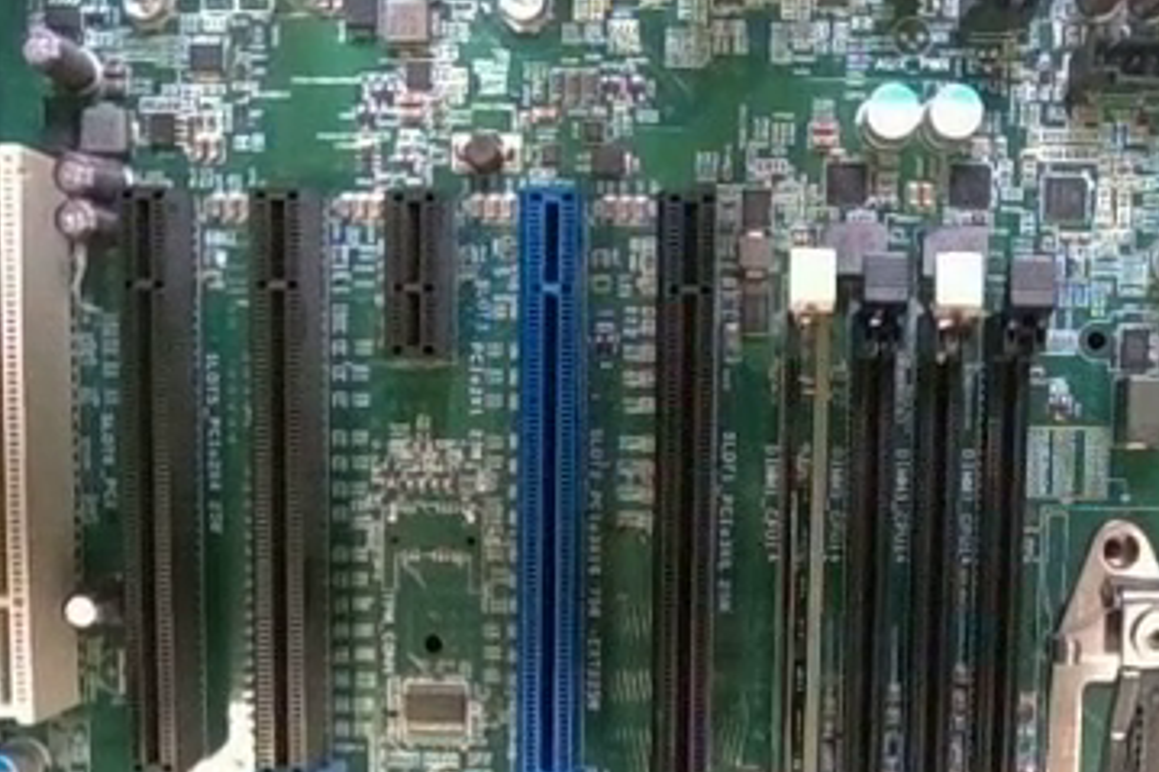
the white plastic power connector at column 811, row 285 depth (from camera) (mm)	179
